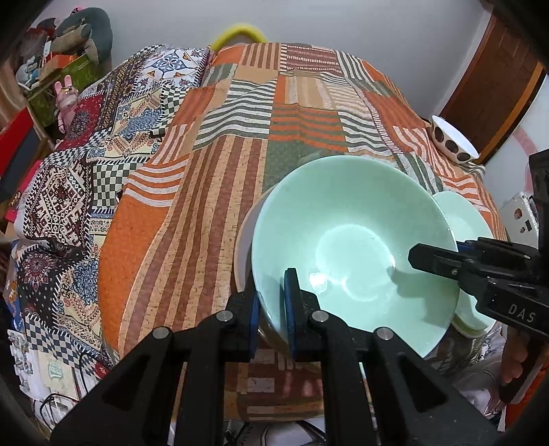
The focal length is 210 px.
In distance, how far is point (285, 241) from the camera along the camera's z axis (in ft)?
0.44

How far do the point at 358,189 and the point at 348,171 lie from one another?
18mm

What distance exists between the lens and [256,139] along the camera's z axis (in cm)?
26.6

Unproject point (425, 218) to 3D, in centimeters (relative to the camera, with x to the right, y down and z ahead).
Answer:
(11.8, -0.3, 13.5)

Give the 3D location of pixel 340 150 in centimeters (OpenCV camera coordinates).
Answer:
(9.3, -10.1, 27.8)

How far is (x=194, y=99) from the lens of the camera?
0.40m

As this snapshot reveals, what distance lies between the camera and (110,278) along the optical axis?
0.16 meters

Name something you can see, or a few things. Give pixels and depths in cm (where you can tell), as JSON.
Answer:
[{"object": "mint-green plate", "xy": [463, 220]}, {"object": "patchwork bedspread", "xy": [240, 144], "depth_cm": 25.7}, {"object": "patterned quilt", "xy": [86, 165]}, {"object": "beige plate", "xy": [242, 250]}, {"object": "large mint-green bowl", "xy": [353, 240], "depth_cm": 16.1}, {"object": "wooden door", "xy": [494, 75]}]

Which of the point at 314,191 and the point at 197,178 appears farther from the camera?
the point at 197,178

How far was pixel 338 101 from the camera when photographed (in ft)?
1.18

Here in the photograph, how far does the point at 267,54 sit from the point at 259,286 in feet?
2.35

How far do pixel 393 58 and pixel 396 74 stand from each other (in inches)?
7.33

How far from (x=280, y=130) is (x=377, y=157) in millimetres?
146

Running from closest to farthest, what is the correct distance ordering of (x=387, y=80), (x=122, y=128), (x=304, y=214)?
(x=304, y=214)
(x=122, y=128)
(x=387, y=80)

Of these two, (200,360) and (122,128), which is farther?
(122,128)

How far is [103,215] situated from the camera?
13.01 inches

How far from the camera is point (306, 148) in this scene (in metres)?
0.27

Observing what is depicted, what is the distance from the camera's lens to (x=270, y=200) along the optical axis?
122 millimetres
